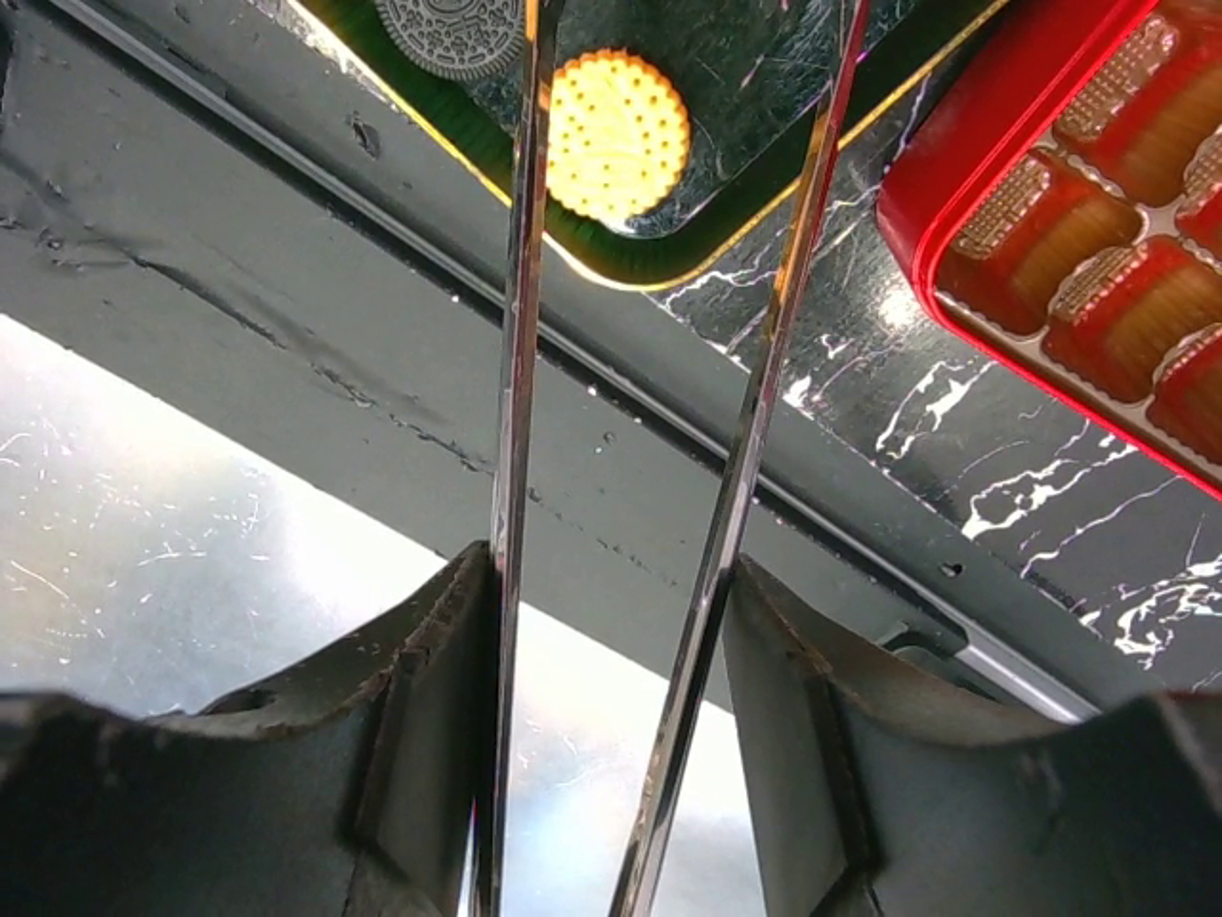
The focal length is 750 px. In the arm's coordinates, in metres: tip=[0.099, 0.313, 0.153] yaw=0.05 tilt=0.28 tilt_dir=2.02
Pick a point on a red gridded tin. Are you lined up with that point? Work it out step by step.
Red gridded tin: pixel (1051, 209)
Where the gripper would land: (658, 291)
Gap right in the picture ≈ 0.121 m
Gap up in the picture ≈ 0.035 m
Picture right, in the arm's axes = (cos(yaw), sin(yaw)) = (cos(0.05), sin(0.05)) = (0.999, 0.050)
Picture up, in the arm's axes = (-sin(yaw), cos(yaw)) = (-0.050, 0.999)
Move = gap right · picture right + gap up · picture up = 0.121 · (0.999, 0.050) + 0.035 · (-0.050, 0.999) = (0.119, 0.041) m
Goal = tip + move = (0.099, 0.313) + (0.119, 0.041) = (0.218, 0.354) m
Distance to move = √(0.119² + 0.041²) = 0.126 m
Lined up (within 0.02 m)? 0.126 ≥ 0.02, so no
